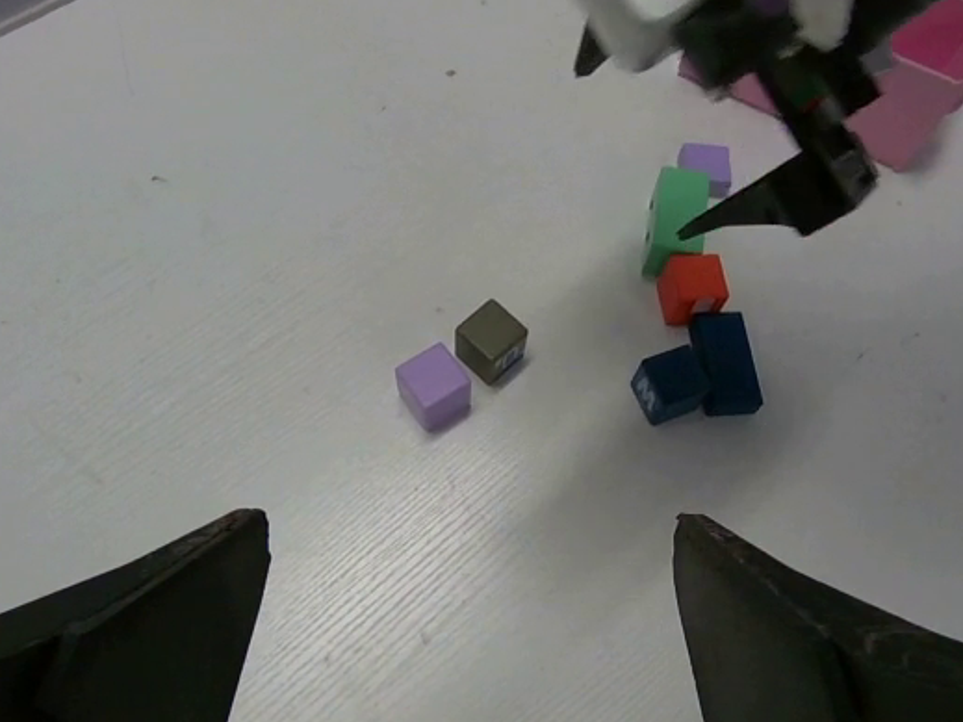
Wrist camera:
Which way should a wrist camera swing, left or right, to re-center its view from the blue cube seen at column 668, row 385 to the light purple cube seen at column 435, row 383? left
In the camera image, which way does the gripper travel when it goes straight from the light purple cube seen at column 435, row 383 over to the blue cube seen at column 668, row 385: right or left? right
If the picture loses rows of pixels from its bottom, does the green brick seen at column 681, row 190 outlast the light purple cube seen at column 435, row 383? yes
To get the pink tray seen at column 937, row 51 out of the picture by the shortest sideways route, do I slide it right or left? right
